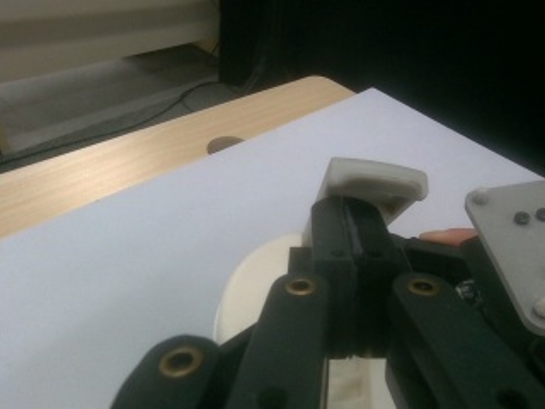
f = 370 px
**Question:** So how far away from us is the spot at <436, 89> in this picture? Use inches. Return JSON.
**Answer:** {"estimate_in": 27.2}

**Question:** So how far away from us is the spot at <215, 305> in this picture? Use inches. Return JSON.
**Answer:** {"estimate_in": 10.4}

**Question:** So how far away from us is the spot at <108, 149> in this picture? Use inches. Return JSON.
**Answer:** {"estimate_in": 16.3}

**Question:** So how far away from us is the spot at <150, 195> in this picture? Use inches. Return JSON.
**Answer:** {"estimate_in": 13.2}

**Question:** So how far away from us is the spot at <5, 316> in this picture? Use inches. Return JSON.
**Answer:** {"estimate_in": 9.7}

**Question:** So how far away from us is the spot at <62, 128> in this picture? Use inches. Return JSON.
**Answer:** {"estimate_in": 59.3}

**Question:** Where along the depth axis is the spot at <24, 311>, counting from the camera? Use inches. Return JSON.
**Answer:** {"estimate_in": 9.8}

